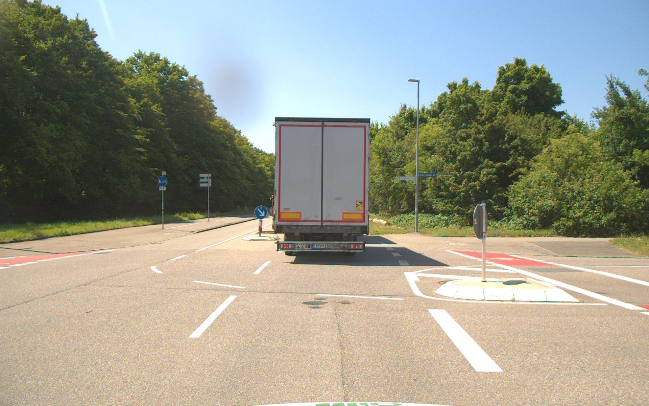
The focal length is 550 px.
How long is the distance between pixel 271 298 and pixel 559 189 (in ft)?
69.0

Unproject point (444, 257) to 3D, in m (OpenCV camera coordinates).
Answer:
(3.50, 1.69, 16.69)

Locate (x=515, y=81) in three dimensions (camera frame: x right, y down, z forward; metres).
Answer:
(14.20, -8.61, 41.73)

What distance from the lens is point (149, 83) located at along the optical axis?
199 ft

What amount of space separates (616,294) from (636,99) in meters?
25.3

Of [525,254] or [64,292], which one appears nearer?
[64,292]

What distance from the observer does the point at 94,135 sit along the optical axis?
4512 centimetres

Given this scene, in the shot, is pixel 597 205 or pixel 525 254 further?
pixel 597 205

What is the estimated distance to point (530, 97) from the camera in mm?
41005

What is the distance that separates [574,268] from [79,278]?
444 inches

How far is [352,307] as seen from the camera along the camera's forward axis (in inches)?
323

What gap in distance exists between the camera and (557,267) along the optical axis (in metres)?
13.4

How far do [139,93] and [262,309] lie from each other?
55.1 metres

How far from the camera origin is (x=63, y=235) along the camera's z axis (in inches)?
988

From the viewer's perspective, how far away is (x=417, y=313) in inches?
306

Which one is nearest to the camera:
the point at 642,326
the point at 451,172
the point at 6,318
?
the point at 642,326

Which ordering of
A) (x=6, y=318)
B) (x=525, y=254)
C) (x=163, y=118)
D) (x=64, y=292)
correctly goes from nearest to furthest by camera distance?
(x=6, y=318) → (x=64, y=292) → (x=525, y=254) → (x=163, y=118)

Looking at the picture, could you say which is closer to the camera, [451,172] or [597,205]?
[597,205]

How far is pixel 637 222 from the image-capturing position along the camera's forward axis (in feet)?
79.6

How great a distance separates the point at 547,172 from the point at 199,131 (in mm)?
50616

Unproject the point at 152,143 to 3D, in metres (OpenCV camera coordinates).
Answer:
(-19.34, -5.79, 59.67)

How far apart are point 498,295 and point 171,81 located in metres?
61.9

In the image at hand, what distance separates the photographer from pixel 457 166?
33.0 metres
